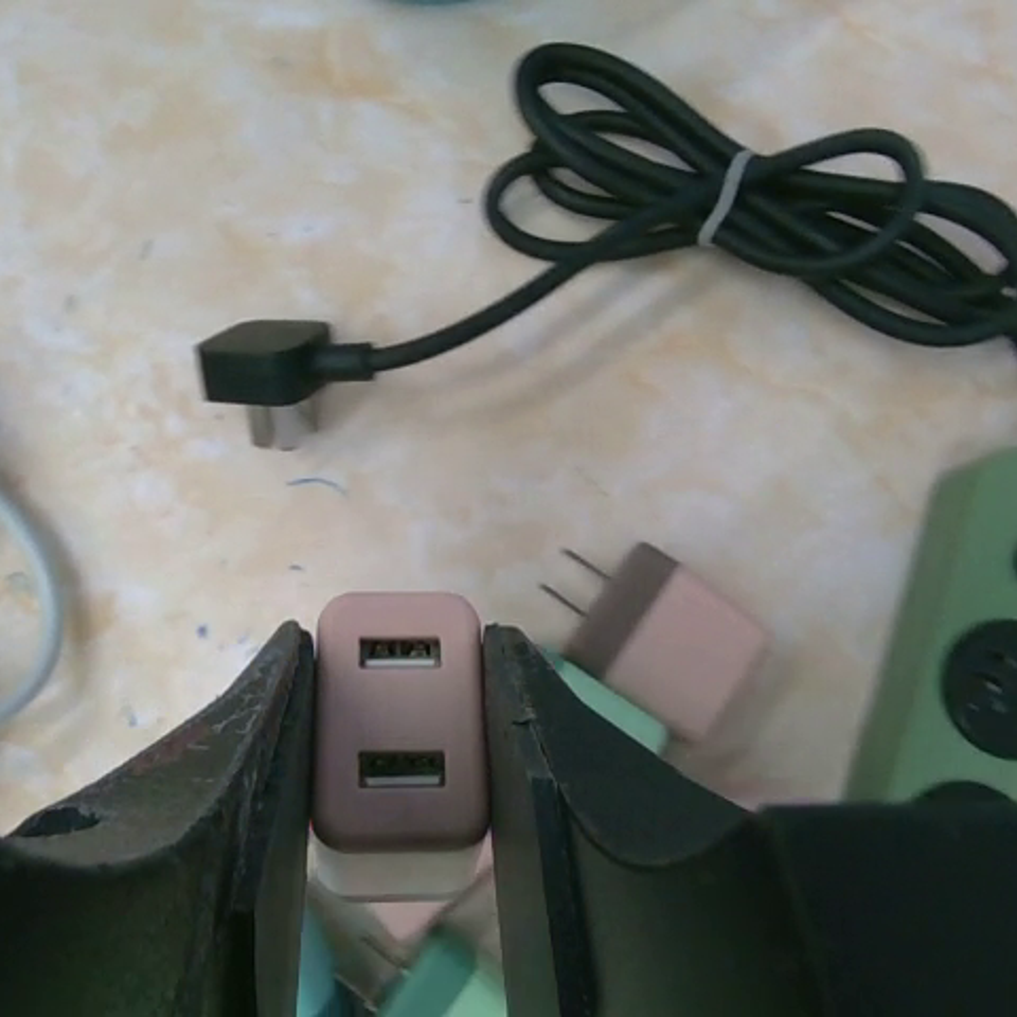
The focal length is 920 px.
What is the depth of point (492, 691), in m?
0.117
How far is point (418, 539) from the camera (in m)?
0.289
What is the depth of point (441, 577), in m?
0.286
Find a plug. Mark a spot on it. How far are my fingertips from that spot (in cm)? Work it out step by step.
Where the fingertips would meet: pixel (412, 641), depth ≈ 14.9 cm
Plug: pixel (397, 751), depth ≈ 12.5 cm
Forward = object depth - fingertip depth = 12.5 - 14.9 = -2.4 cm
Right of the fingertips ≈ -0.1 cm
Down from the fingertips ≈ 1.2 cm
Total distance = √(forward² + right² + down²) = √((-2.4)² + (-0.1)² + 1.2²) = 2.7 cm
